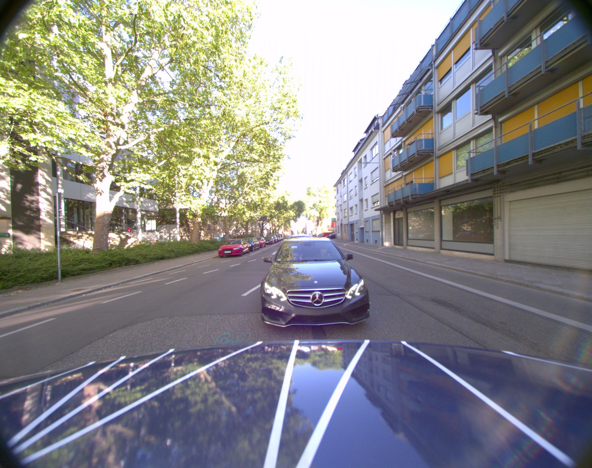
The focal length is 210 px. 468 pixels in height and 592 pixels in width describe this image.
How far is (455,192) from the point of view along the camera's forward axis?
11.0 meters

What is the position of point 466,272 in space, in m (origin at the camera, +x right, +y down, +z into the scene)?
(6.63, 1.40, 8.13)

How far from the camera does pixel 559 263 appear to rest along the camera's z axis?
23.0 ft

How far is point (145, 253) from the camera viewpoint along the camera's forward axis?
41.4ft

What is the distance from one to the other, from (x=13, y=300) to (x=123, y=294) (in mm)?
2702

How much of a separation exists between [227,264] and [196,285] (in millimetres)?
5271

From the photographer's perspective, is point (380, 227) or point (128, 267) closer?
point (128, 267)

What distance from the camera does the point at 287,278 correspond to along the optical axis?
12.2ft

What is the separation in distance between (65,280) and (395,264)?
14.3 m

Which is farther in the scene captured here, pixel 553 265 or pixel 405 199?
pixel 405 199

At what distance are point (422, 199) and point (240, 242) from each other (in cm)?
1419

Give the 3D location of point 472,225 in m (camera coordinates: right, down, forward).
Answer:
(14.13, -0.87, 16.78)

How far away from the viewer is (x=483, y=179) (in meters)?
8.18

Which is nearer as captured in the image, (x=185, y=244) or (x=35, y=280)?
(x=35, y=280)

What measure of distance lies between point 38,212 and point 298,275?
1934 cm

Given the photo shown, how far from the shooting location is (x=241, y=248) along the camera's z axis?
54.3 feet

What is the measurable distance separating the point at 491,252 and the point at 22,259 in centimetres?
1898

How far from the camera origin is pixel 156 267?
11841 millimetres

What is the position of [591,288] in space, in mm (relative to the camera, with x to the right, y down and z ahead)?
(7675, 1371, 5425)

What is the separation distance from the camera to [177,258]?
48.5 feet

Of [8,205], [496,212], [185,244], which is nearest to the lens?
[496,212]

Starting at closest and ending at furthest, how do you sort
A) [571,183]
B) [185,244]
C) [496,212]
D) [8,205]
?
[571,183] < [496,212] < [8,205] < [185,244]

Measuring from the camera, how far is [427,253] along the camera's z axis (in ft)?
45.7
